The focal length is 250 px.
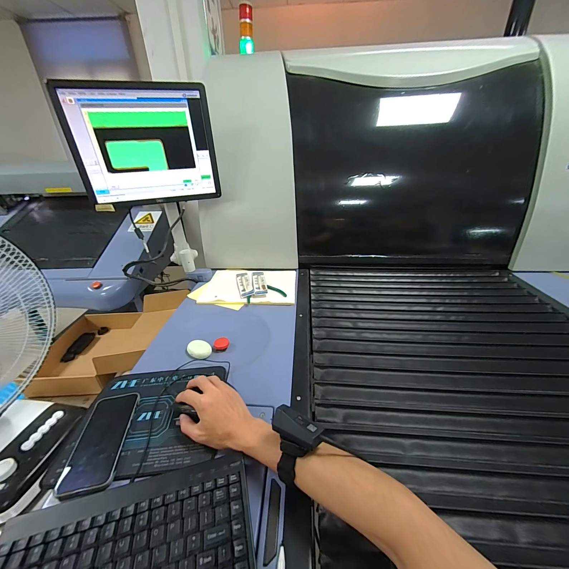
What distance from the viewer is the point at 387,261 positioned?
1.01 m

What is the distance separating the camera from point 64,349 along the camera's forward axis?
1035 mm

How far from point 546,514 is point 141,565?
52.1 cm

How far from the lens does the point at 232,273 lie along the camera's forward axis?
3.274 feet

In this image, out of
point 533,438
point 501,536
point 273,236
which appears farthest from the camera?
point 273,236

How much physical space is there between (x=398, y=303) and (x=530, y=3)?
79.42 inches

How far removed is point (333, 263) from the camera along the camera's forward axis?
1.04m

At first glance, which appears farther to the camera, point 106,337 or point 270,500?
point 106,337

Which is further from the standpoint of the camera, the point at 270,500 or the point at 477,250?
the point at 477,250

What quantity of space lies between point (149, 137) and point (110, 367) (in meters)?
0.74

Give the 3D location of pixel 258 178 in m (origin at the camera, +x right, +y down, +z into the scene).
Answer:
(-0.096, -0.387, 0.918)

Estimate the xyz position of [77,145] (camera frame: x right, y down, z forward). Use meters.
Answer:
(-0.561, -0.379, 0.684)

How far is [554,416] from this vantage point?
47.0 cm

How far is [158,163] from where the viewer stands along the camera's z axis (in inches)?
29.99

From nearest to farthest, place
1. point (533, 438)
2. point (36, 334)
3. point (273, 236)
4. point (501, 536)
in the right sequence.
point (501, 536), point (533, 438), point (36, 334), point (273, 236)

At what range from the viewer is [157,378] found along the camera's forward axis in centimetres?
54.4

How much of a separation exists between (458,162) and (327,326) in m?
0.77

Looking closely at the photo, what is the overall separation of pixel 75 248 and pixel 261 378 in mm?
1692

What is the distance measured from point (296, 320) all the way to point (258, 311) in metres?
0.12

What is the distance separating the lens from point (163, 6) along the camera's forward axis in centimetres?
138.4

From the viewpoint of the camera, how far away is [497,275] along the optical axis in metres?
0.94

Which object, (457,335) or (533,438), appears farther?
(457,335)

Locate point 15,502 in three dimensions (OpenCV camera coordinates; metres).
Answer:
(-0.610, 0.495, 0.571)
